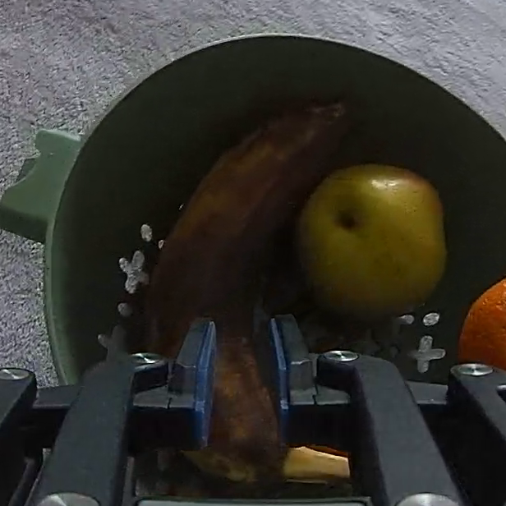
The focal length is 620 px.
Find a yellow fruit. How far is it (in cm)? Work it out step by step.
Pixel: (371, 243)
Edges: (363, 165), (379, 317)
Size in pixels = sqrt((379 - 363)^2 + (317 - 165)^2) = 153 px
Real size ≈ 5.7 cm
Depth = focal length * real size / size in pixels = 620 * 5.7 / 153 = 23.1 cm
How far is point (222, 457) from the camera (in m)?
0.180
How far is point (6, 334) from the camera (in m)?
0.206
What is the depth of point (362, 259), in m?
0.214
